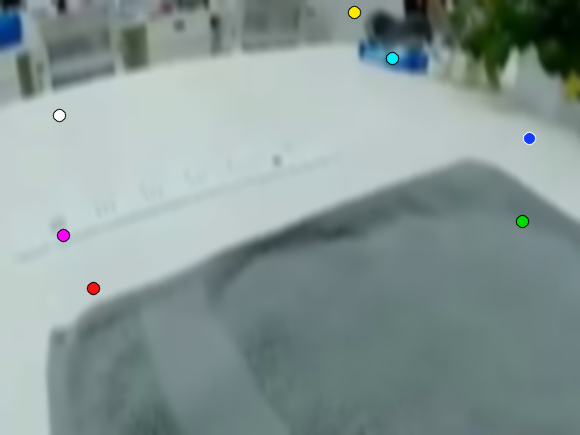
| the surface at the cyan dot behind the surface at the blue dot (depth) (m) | 0.31 |
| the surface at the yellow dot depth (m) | 2.71 |
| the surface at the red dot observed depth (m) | 0.24 |
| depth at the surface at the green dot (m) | 0.31 |
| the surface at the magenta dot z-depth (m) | 0.29 |
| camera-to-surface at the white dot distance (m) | 0.58 |
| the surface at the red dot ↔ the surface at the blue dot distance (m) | 0.54 |
